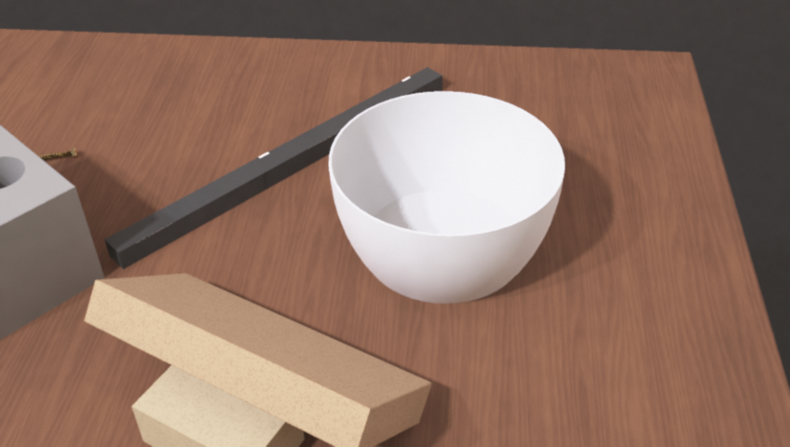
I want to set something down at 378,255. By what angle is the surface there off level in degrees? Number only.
79
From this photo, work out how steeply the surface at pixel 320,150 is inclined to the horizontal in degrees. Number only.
90
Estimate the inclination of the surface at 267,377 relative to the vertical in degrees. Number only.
38
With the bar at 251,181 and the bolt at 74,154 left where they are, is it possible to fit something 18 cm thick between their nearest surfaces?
no
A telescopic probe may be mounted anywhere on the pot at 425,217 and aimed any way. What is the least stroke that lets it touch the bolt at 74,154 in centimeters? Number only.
21
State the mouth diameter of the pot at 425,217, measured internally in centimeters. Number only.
14
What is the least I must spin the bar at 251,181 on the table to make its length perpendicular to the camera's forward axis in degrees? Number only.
44
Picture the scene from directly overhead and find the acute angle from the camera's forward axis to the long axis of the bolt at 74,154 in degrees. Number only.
76
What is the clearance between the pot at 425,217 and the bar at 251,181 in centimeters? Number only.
6
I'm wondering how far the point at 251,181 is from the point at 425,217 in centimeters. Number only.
12
